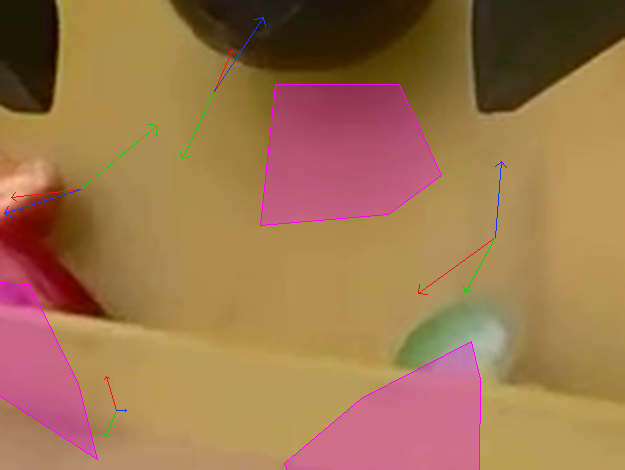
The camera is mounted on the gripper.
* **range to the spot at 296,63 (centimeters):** 22.4
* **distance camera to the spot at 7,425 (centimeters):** 20.8
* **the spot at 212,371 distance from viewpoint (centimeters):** 14.0
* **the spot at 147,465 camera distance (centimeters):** 19.6
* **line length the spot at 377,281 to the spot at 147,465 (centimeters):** 5.7
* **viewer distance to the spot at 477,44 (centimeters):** 9.7
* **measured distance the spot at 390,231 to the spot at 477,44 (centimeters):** 11.2
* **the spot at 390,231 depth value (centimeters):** 20.8
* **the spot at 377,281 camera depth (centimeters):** 20.3
